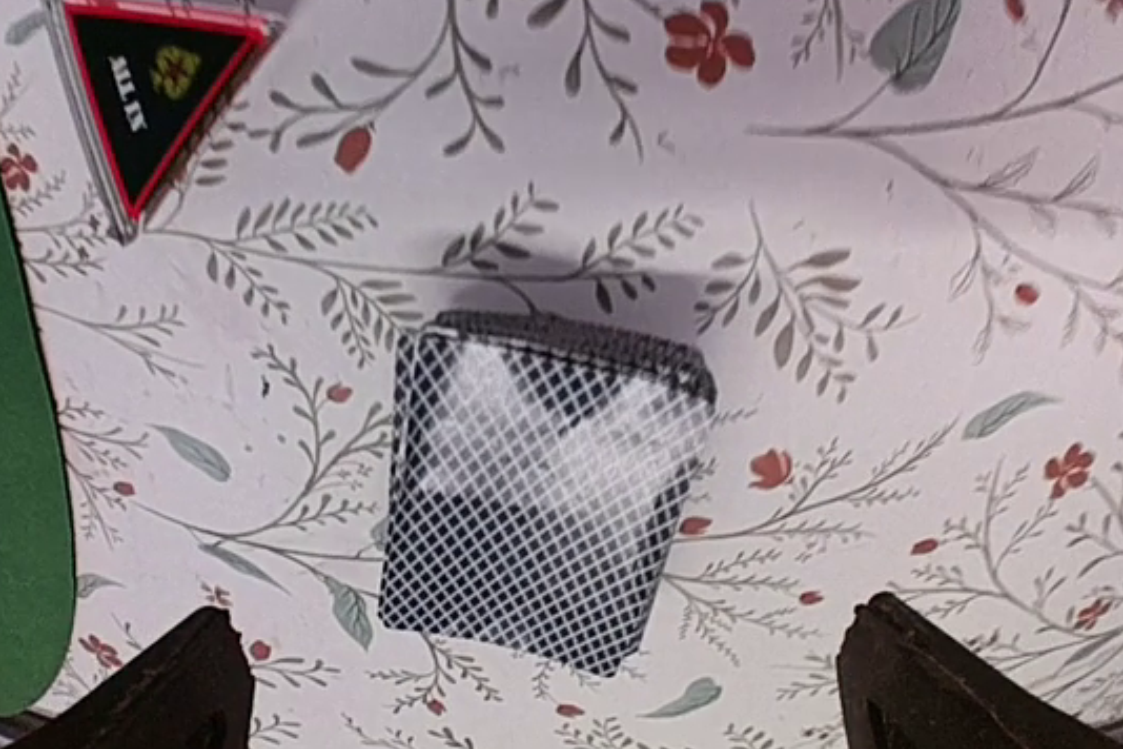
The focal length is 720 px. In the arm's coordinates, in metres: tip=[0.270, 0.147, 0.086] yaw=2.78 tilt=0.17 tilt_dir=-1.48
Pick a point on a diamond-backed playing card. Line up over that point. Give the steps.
Diamond-backed playing card: at (554, 434)
Going straight down, the gripper lands at: (561, 463)
Error right in the image ≈ -0.002 m
Error up in the image ≈ 0.007 m
Image right, in the arm's axes = (cos(yaw), sin(yaw)) = (cos(2.78), sin(2.78)) = (-0.935, 0.354)
Image up, in the arm's axes = (-sin(yaw), cos(yaw)) = (-0.354, -0.935)
Move = error right · image right + error up · image up = -0.002 · (-0.935, 0.354) + 0.007 · (-0.354, -0.935) = (-0.001, -0.007) m
Target = tip + move = (0.270, 0.147) + (-0.001, -0.007) = (0.269, 0.140) m
Length of the move = √((-0.001)² + (-0.007)²) = 0.007 m
Lined up before moving (within 0.02 m)? 0.007 < 0.02, so yes
